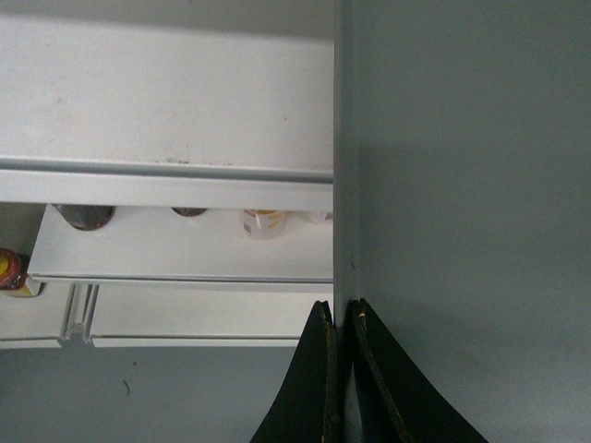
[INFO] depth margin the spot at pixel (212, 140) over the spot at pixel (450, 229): 14.7 cm
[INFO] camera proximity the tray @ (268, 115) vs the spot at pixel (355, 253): the spot at pixel (355, 253)
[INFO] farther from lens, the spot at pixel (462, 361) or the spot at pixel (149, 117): the spot at pixel (149, 117)
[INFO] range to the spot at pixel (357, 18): 13.9 cm
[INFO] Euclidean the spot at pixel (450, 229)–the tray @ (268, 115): 19.3 cm
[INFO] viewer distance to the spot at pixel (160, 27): 29.7 cm
